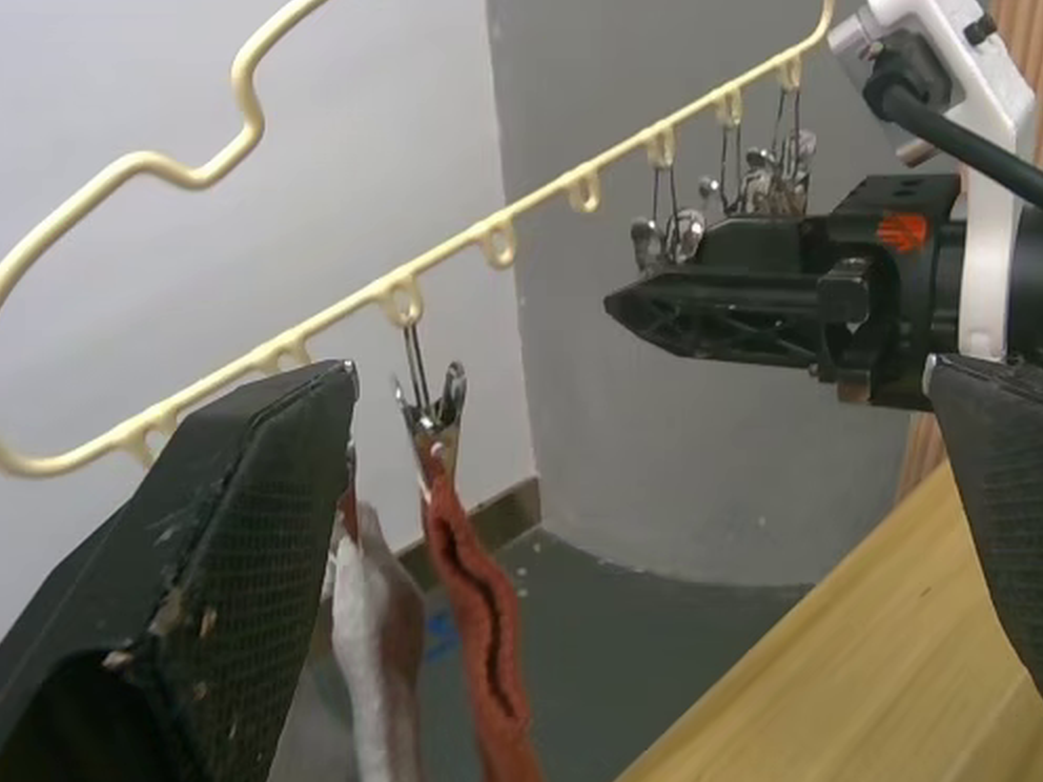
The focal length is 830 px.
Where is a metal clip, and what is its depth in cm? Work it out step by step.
Position in the image: (442, 434)
Edges: (402, 414), (461, 414)
Size in pixels = 461 - 402 = 59 px
Actual size ≈ 1.5 cm
Depth = focal length * actual size / size in pixels = 830 * 1.5 / 59 = 21.1 cm
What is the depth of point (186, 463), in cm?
7.1
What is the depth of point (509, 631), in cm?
20.8
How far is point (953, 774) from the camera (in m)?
0.329
